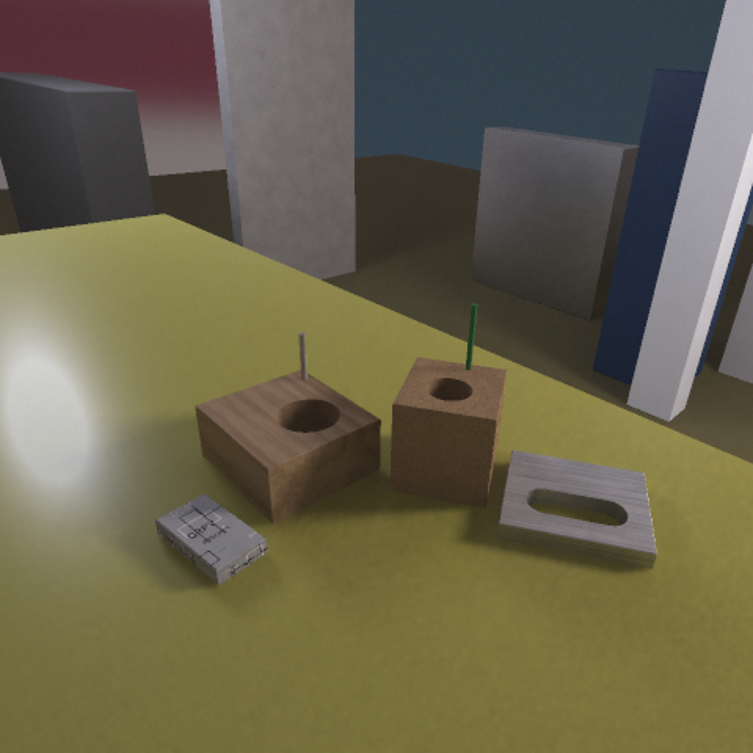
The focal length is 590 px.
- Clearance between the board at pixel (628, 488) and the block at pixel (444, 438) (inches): 0.4
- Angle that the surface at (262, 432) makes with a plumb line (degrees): 90
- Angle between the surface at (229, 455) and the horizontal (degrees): 90
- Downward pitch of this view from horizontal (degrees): 28
